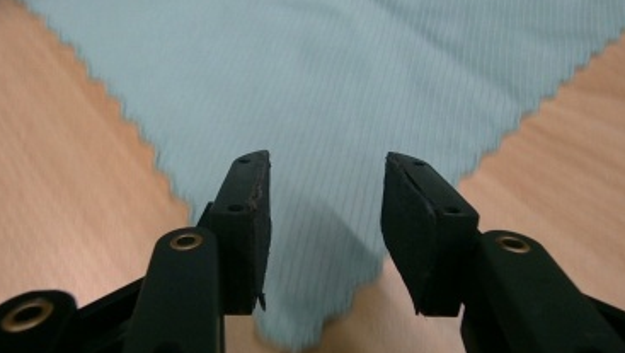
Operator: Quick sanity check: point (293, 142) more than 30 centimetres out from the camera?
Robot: no
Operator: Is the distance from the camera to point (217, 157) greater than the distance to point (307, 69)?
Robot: no
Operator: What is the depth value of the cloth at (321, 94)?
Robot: The depth of the cloth at (321, 94) is 15.1 centimetres.
